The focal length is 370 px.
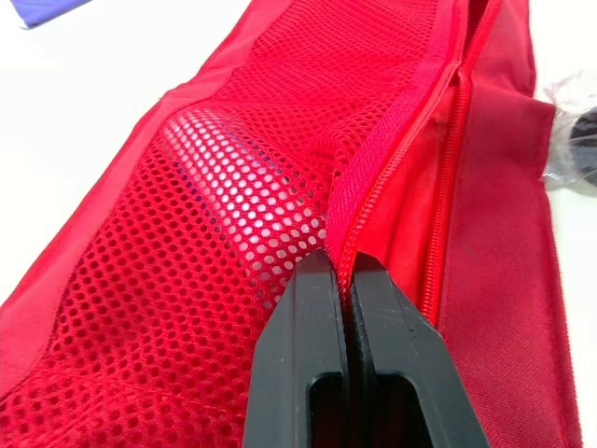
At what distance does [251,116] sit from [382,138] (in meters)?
0.06

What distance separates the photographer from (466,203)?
0.13m

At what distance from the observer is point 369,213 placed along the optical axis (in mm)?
87

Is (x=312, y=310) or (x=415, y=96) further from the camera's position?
(x=415, y=96)

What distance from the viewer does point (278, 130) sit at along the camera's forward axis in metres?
0.14

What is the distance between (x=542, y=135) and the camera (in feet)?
0.47

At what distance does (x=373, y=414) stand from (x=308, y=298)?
0.02 meters

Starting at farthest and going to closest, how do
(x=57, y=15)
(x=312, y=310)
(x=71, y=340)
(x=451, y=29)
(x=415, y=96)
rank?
(x=57, y=15) → (x=451, y=29) → (x=415, y=96) → (x=71, y=340) → (x=312, y=310)

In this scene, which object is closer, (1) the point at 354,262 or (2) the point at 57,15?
(1) the point at 354,262

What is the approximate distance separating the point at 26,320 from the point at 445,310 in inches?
4.93

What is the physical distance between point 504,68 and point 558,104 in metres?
0.03

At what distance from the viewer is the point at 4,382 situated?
9.5 centimetres

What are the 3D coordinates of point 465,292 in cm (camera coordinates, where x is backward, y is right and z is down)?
(-11.3, 5.1, 2.1)

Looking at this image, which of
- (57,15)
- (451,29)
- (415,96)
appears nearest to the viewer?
(415,96)

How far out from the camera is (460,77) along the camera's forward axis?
0.15 meters

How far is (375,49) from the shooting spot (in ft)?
0.54

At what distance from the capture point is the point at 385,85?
0.15 meters

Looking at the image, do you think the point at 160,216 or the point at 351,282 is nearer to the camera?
the point at 351,282

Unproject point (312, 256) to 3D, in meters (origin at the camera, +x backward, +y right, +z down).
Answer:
(-0.086, 0.003, 0.007)

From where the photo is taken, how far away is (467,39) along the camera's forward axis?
16.4 centimetres

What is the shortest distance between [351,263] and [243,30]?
0.585 ft

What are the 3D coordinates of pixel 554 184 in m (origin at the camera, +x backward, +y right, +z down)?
(-0.133, 0.093, -0.015)

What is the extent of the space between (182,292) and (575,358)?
0.12m
